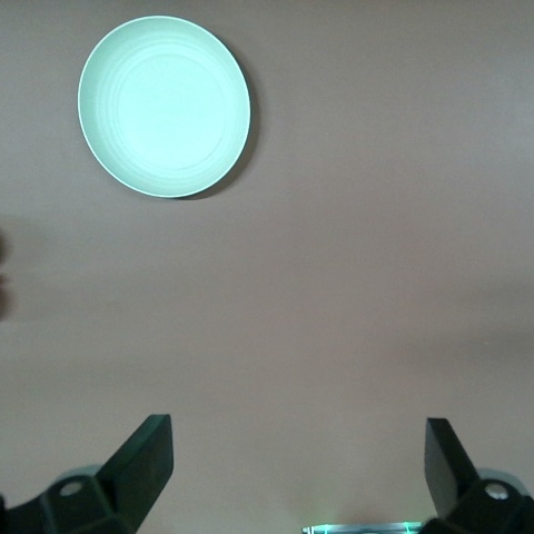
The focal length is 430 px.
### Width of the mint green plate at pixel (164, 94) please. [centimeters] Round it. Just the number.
22

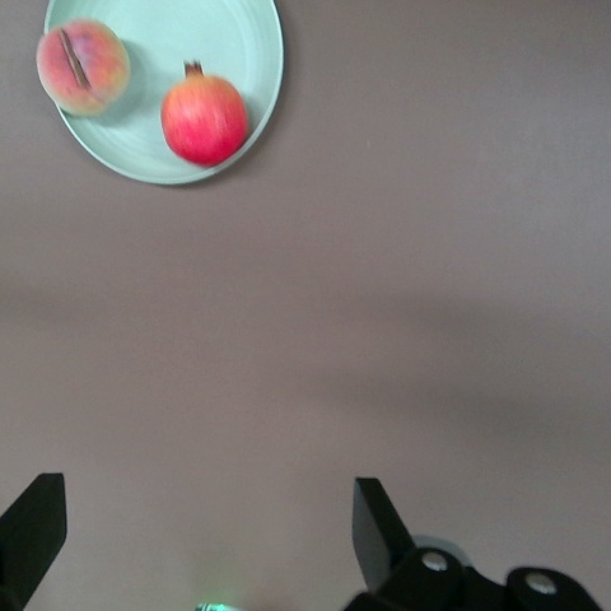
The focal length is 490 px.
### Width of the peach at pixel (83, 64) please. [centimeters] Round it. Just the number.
8

